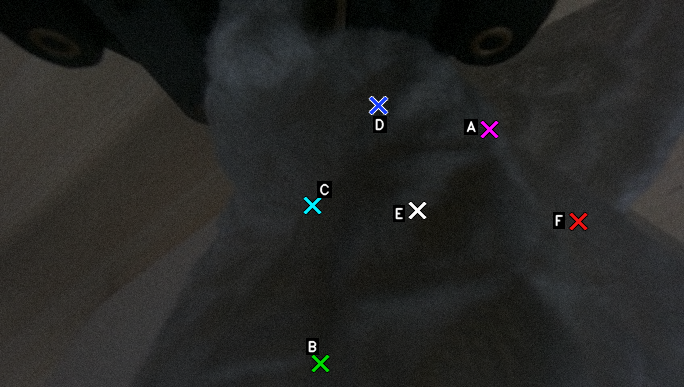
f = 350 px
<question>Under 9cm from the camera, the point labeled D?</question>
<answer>yes</answer>
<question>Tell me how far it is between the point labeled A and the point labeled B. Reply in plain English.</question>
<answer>Around 4.8cm.</answer>
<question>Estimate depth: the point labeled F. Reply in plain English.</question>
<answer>The depth is 6.1cm.</answer>
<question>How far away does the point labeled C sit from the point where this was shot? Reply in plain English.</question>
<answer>Roughly 6.4cm from the viewpoint.</answer>
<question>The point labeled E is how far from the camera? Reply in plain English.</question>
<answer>About 5.8cm from the camera.</answer>
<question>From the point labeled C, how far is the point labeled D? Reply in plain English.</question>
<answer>Best guess: 2.1cm.</answer>
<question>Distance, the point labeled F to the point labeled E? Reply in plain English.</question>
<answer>It comes to 2.9cm.</answer>
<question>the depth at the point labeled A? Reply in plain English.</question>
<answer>Close to 6.2cm.</answer>
